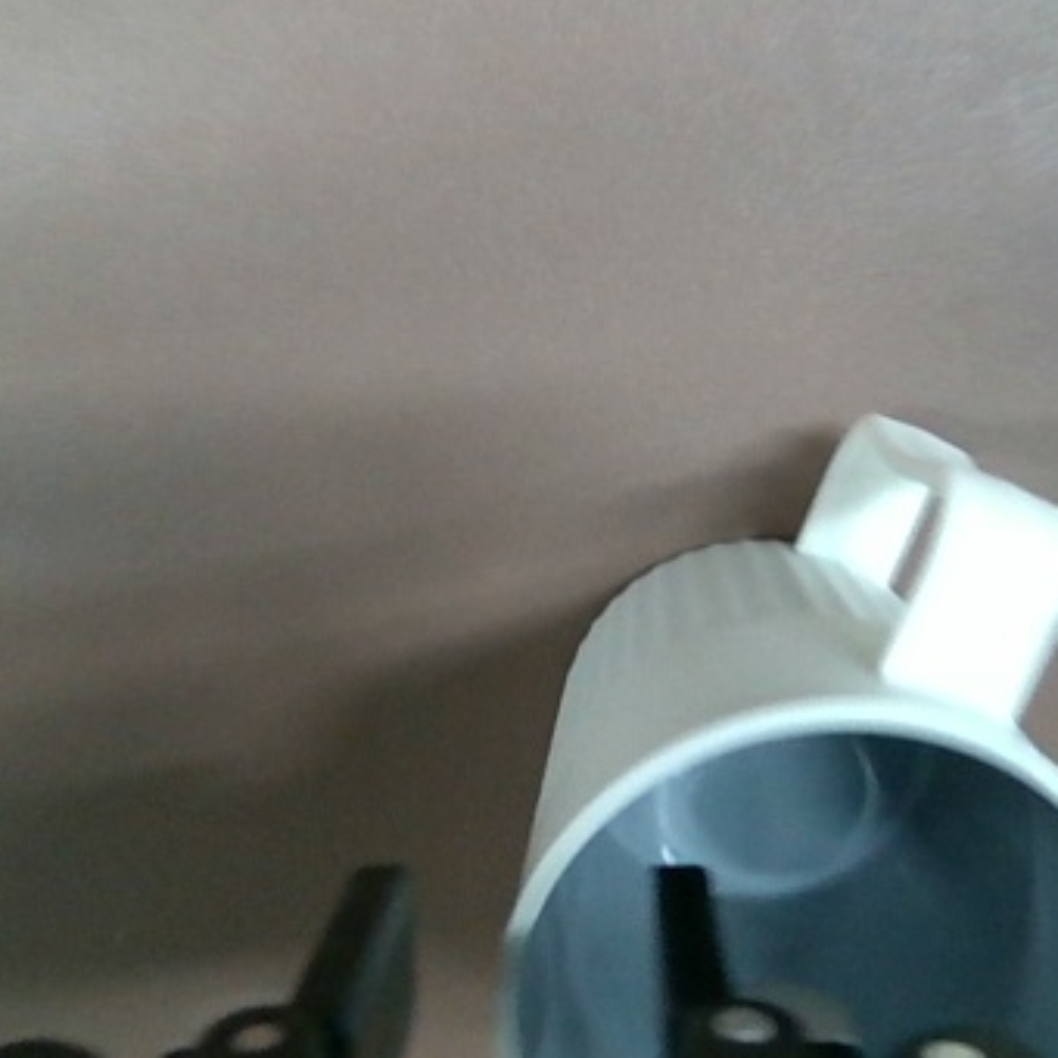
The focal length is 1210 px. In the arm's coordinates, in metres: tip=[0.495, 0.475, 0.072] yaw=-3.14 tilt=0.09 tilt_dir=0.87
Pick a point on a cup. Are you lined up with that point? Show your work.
Cup: at (835, 903)
Spot straight below the gripper: (532, 925)
Gap right in the image ≈ 0.049 m
Gap up in the image ≈ -0.024 m
Image right, in the arm's axes = (cos(yaw), sin(yaw)) = (cos(-3.14), sin(-3.14)) = (-1.000, -0.002)
Image up, in the arm's axes = (-sin(yaw), cos(yaw)) = (0.002, -1.000)
Move = gap right × image right + gap up × image up = 0.049 × (-1.000, -0.002) + (-0.024) × (0.002, -1.000) = (-0.049, 0.024) m
New position = tip + move = (0.495, 0.475) + (-0.049, 0.024) = (0.446, 0.499) m
Length of the move = √((-0.049)² + 0.024²) = 0.055 m
Lined up (within 0.02 m)? 0.055 ≥ 0.02, so no
